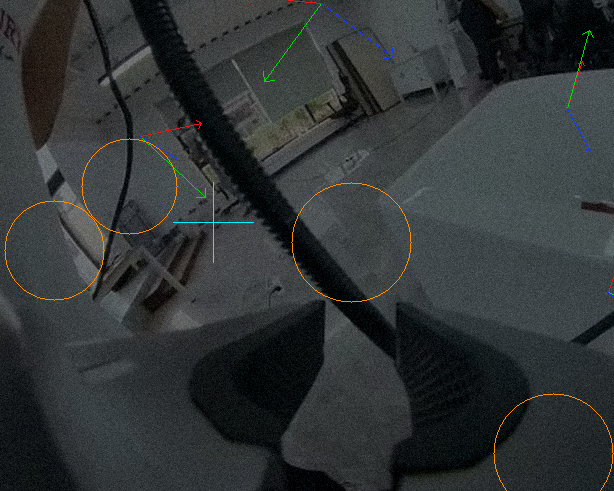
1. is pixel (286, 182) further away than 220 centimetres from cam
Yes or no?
Yes
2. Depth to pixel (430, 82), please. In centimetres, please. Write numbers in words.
Two hundred seventy-two centimetres
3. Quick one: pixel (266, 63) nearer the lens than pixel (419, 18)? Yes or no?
No
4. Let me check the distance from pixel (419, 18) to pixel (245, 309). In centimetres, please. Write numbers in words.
Four hundred sixty-six centimetres
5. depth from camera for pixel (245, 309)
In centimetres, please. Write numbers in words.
One hundred sixty-three centimetres
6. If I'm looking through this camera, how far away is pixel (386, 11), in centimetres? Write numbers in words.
Two hundred fifty-three centimetres
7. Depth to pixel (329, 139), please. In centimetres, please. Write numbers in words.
Four hundred forty-six centimetres
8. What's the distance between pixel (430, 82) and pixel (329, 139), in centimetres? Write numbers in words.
Two hundred thirty-eight centimetres
